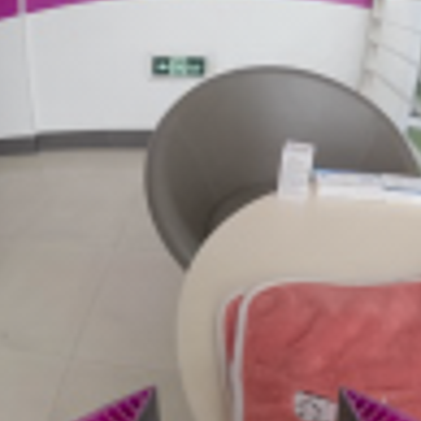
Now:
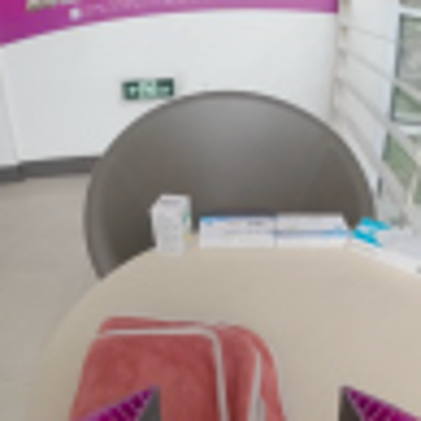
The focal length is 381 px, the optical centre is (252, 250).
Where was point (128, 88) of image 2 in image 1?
[157, 64]
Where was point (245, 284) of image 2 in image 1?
[370, 228]
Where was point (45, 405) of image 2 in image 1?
[202, 338]
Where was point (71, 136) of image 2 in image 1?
[94, 109]
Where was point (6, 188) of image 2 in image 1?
[22, 159]
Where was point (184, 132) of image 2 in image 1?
[244, 102]
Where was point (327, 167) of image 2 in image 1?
[378, 147]
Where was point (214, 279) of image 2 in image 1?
[342, 223]
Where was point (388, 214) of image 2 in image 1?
hidden
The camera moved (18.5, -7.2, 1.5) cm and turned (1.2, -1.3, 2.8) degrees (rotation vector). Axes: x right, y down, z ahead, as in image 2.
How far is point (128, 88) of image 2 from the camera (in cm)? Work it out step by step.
In image 1: (157, 64)
Lens distortion: too large to triangulate
Depth ≈ 213.7 cm
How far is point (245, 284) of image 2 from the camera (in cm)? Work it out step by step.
In image 1: (370, 228)
Lens distortion: too large to triangulate
Depth ≈ 49.3 cm
